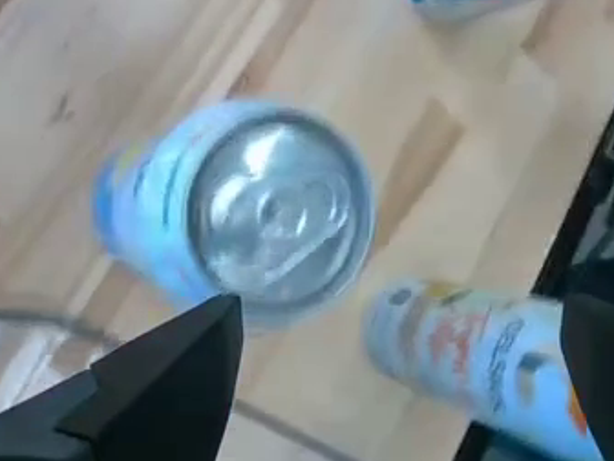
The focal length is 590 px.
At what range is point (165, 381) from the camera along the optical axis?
0.244 feet

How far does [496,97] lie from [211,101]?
17.8 centimetres

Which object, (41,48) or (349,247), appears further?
(41,48)

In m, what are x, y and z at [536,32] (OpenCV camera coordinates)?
(0.146, -0.126, 0.362)

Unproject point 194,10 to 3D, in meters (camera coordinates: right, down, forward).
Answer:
(-0.050, -0.098, 0.267)

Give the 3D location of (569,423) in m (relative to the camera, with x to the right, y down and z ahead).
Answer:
(0.090, 0.066, 0.197)

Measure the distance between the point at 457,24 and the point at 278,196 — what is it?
0.23 meters

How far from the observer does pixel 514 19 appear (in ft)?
1.16

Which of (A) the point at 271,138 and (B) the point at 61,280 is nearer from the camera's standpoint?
(A) the point at 271,138

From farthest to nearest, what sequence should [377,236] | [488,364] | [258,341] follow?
[377,236], [258,341], [488,364]

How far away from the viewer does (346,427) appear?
31.6 cm

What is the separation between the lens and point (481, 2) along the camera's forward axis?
0.29m

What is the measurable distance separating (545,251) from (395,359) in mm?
150

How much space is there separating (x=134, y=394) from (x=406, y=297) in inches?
9.25

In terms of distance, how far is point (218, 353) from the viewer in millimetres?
92

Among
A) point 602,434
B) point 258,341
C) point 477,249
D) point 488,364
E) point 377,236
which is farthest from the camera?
point 477,249

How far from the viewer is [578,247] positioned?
1.281 feet

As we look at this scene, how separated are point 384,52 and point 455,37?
51mm

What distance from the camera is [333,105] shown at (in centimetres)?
30.2

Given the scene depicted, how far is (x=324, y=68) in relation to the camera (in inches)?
11.72

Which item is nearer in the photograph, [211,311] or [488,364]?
[211,311]

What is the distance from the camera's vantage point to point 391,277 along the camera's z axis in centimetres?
32.3

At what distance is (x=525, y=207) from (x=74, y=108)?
0.868ft
